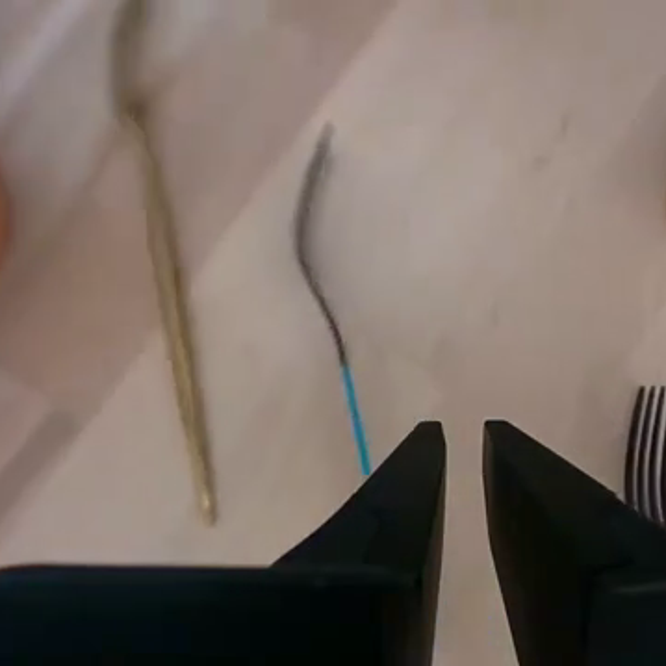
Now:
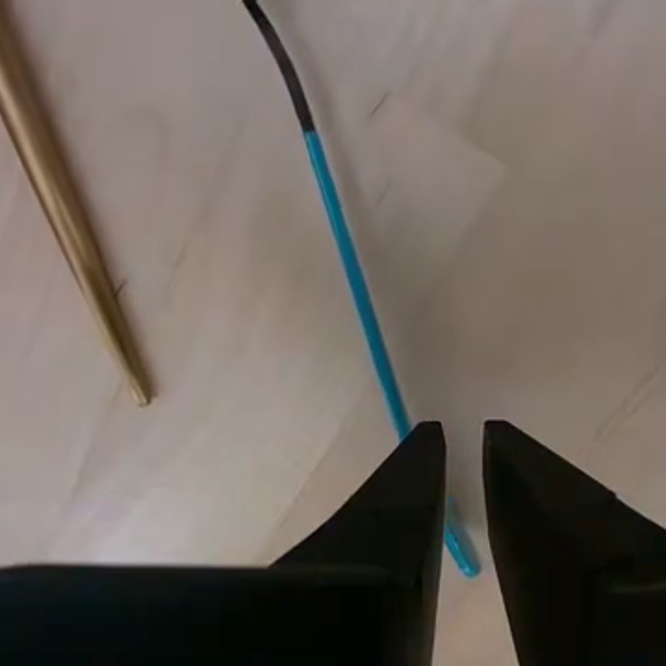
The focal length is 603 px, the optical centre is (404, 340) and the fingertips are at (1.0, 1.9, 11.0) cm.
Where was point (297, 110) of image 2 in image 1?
[339, 355]
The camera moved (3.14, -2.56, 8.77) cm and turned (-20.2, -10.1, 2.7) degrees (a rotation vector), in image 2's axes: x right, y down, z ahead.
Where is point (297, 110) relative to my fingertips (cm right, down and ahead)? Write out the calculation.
In image 1: (339, 355)
Lens distortion: small
With the camera's turn undone = (339, 355) rotated by (20.2, 10.1, -2.7) degrees = (442, 136)
Shift in x = 442 - 297 = 145 px
Pixels from centre = 442 - 404 = 38 px
Depth = (focal length × move right - pixels from centre × move ahead) / shift = (603 × 3.14 - 38 × 8.77) / 145 = (1893.42 - 333.26) / 145 = 1560.16 / 145 = 10.8 cm
Right of the camera = (x - centre x) × depth / focal length = (297 - 404) × 10.8 / 603 = -1.9 cm
Down from the camera = (y - centre y) × depth / focal length = (110 - 340) × 10.8 / 603 = -4.1 cm
From the fingertips = (right, down, depth) - fingertips = (-1.9, -4.1, 10.8) - (1.0, 1.9, 11.0) = (-2.9, -6.0, -0.2) cm
Would the fingertips close on that exact spot? no
